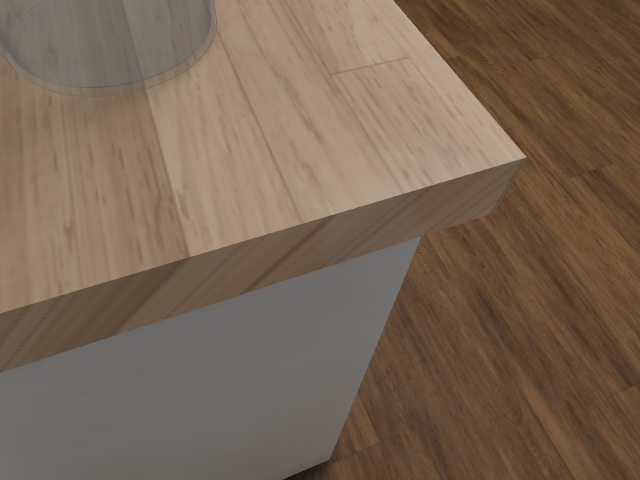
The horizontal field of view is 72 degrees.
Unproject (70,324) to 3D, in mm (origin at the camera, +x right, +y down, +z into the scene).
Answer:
(-91, 31, 161)

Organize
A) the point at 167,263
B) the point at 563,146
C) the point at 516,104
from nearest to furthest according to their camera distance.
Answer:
the point at 167,263 → the point at 563,146 → the point at 516,104

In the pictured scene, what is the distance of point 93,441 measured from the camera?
10.85 inches

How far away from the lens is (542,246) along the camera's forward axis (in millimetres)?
1255

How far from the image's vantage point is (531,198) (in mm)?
1350

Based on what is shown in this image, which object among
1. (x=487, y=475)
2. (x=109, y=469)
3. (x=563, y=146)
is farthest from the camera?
(x=563, y=146)

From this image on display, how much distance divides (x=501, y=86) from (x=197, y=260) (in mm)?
1743

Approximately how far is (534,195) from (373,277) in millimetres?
1302

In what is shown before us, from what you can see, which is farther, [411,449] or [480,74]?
[480,74]

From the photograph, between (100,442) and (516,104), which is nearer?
(100,442)

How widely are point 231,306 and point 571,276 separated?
124.6 cm

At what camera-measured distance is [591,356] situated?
1.08m

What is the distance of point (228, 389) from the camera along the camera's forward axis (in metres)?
0.29

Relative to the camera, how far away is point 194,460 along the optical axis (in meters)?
0.43

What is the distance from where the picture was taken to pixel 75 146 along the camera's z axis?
7.11 inches

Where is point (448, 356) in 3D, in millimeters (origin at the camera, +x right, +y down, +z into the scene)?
(313, 284, 1072)

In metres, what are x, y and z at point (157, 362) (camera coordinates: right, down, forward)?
(-0.079, 0.060, 0.215)

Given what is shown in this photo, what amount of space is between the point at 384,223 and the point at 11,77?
0.600ft

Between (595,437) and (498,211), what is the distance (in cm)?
62.9

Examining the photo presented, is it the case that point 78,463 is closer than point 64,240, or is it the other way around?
point 64,240

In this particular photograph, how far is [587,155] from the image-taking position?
1.46 m

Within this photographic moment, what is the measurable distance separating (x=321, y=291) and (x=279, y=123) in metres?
0.08

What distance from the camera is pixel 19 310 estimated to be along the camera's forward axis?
143mm
